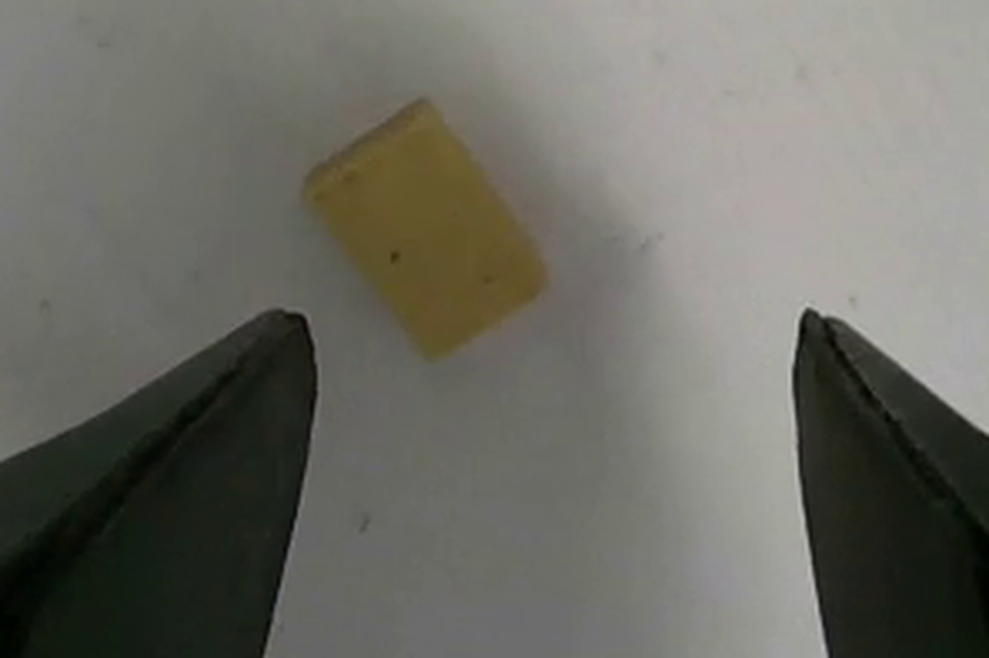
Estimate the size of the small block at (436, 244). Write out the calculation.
Actual span: about 3.4 cm
Edges: (363, 139), (493, 326)
Span in pixels = sqrt((493 - 363)^2 + (326 - 139)^2) = 228 px
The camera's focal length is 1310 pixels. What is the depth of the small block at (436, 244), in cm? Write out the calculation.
Distance = focal length * actual span / span in pixels = 1310 * 3.4 / 228 = 19.5 cm
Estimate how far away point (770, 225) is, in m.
0.212
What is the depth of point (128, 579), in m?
0.091
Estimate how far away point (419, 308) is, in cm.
19.4
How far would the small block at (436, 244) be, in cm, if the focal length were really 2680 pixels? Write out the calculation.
Distance = focal length * actual span / span in pixels = 2680 * 3.4 / 228 = 40.0 cm
